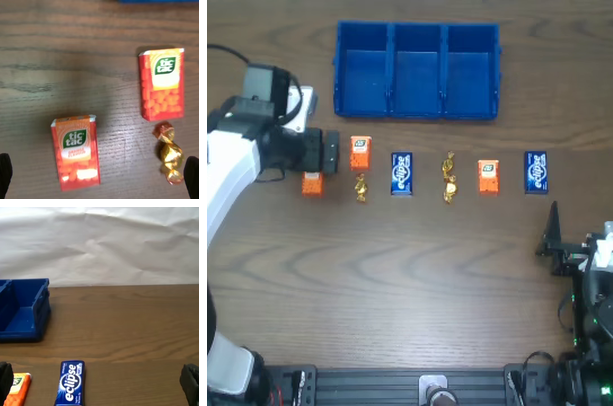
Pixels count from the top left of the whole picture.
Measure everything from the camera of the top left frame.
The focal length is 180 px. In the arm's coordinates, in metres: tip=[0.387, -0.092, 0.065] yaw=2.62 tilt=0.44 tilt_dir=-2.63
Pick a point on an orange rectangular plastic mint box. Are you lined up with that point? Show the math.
Orange rectangular plastic mint box: pixel (76, 152)
Spot straight below the gripper: (82, 135)
Offset right in the picture ≈ -0.005 m
Offset up in the picture ≈ -0.016 m
Picture right, in the arm's axes = (cos(yaw), sin(yaw)) = (cos(2.62), sin(2.62)) = (-0.867, 0.498)
Picture up, in the arm's axes = (-sin(yaw), cos(yaw)) = (-0.498, -0.867)
Move = offset right × picture right + offset up × picture up = -0.005 × (-0.867, 0.498) + (-0.016) × (-0.498, -0.867) = (0.012, 0.011) m
Target = tip + move = (0.387, -0.092) + (0.012, 0.011) = (0.399, -0.081) m
Length of the move = √(0.012² + 0.011²) = 0.016 m
Lined up (within 0.02 m)? 0.016 < 0.02, so yes
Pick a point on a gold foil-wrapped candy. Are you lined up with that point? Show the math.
Gold foil-wrapped candy: pixel (169, 155)
Spot straight below the gripper: (82, 135)
Offset right in the picture ≈ 0.084 m
Offset up in the picture ≈ -0.023 m
Picture right, in the arm's axes = (cos(yaw), sin(yaw)) = (cos(2.62), sin(2.62)) = (-0.867, 0.498)
Picture up, in the arm's axes = (-sin(yaw), cos(yaw)) = (-0.498, -0.867)
Move = offset right × picture right + offset up × picture up = 0.084 × (-0.867, 0.498) + (-0.023) × (-0.498, -0.867) = (-0.061, 0.062) m
Target = tip + move = (0.387, -0.092) + (-0.061, 0.062) = (0.326, -0.030) m
Length of the move = √((-0.061)² + 0.062²) = 0.087 m
Lined up (within 0.02 m)? 0.087 ≥ 0.02, so no
